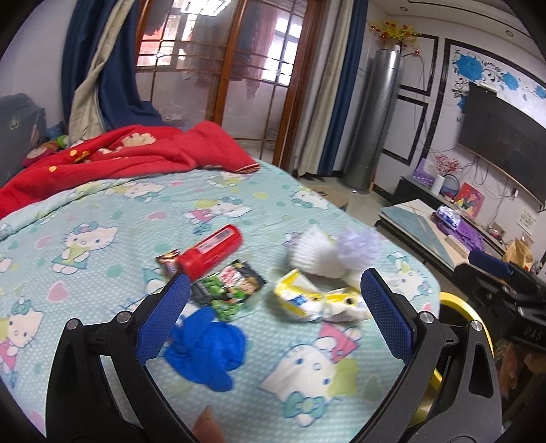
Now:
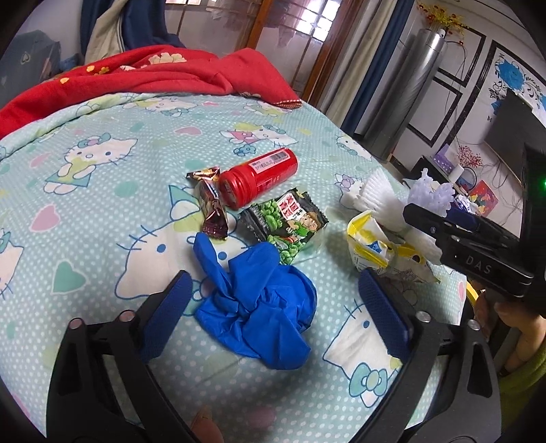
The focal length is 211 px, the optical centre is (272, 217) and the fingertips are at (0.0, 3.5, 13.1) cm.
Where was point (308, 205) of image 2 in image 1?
[247, 272]
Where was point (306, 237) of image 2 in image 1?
[243, 298]
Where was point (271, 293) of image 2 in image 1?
[204, 341]
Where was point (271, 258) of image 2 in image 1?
[205, 318]
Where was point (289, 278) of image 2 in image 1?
[219, 331]
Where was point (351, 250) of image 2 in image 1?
[282, 304]
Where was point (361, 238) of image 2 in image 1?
[288, 294]
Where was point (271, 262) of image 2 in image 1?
[204, 321]
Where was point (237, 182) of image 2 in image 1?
[188, 263]
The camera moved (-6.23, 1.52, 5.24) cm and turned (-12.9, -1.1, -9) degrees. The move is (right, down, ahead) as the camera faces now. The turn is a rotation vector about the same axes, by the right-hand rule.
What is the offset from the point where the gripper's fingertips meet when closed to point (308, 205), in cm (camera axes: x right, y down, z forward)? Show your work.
Same point in image 1: (247, 272)
Lens distortion: small
Corrected for the turn = (247, 272) rotated by (12.9, 1.1, 9) degrees = (247, 219)
Disparity in x = 247 - 308 = -61 px
Pixels from centre = 247 - 272 = -25 px
Depth = (focal length * move right - pixels from centre * move ahead) / disparity = (211 * (-6.23) - (-25) * 5.24) / (-61) = (-1314.53 - (-131)) / (-61) = -1183.53 / (-61) = 19.4 cm
Right of the camera = (x - centre x) * depth / focal length = (308 - 272) * 19.4 / 211 = 3.3 cm
Down from the camera = (y - centre y) * depth / focal length = (205 - 217) * 19.4 / 211 = -1.1 cm
From the fingertips = (right, down, depth) - fingertips = (3.3, -1.1, 19.4) - (0.0, 3.5, 13.1) = (3.3, -4.6, 6.3) cm
Would the fingertips close on that exact spot? no
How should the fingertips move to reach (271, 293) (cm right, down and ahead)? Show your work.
Same point in image 1: (204, 341)
Lens distortion: too large to triangulate
Estimated depth ~ 10.3 cm
Right of the camera ~ -0.1 cm
Down from the camera ~ 3.9 cm
From the fingertips = (right, down, depth) - fingertips = (-0.1, 3.9, 10.3) - (0.0, 3.5, 13.1) = (-0.1, 0.4, -2.8) cm
Would the fingertips close on that exact spot? maybe
